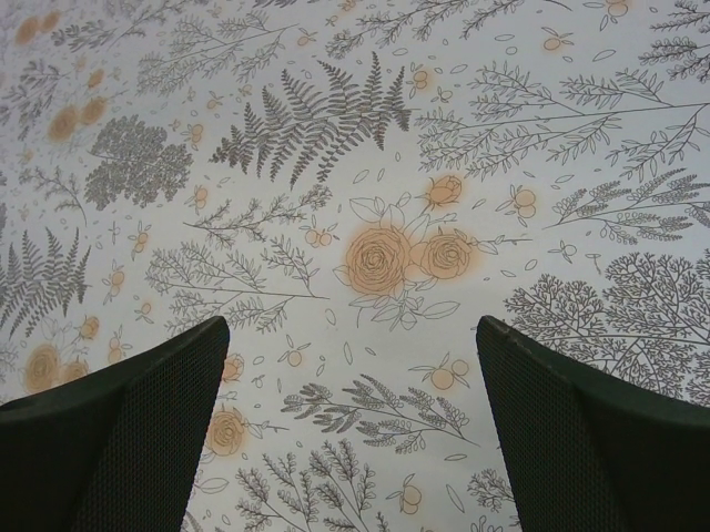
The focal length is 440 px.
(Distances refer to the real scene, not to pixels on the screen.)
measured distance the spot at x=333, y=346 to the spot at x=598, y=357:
137 millimeters
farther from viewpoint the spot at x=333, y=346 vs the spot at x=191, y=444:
the spot at x=333, y=346
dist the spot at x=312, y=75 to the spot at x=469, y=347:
221 millimeters
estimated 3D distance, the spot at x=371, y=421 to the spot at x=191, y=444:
135 millimeters
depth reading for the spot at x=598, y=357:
203 millimeters
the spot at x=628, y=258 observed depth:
209 millimeters
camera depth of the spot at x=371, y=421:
235 millimeters
